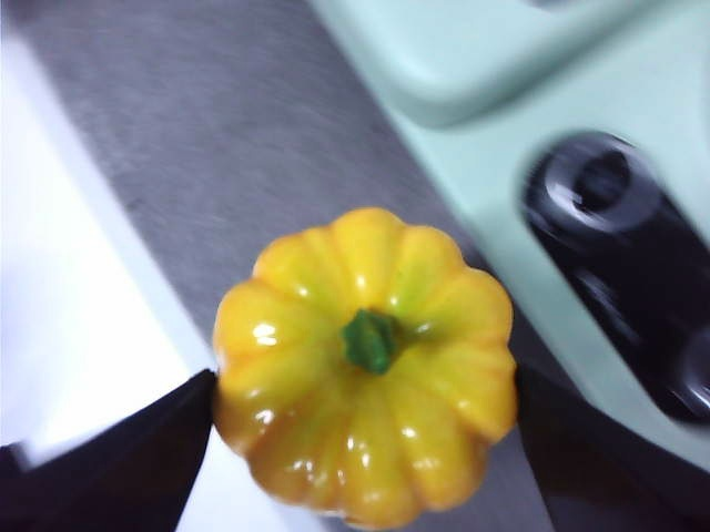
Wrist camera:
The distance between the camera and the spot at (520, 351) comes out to 238 mm.
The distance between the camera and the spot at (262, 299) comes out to 109 mm.
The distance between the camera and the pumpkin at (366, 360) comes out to 102 mm.
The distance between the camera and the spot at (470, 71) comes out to 174 mm.
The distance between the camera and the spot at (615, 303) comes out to 190 mm.
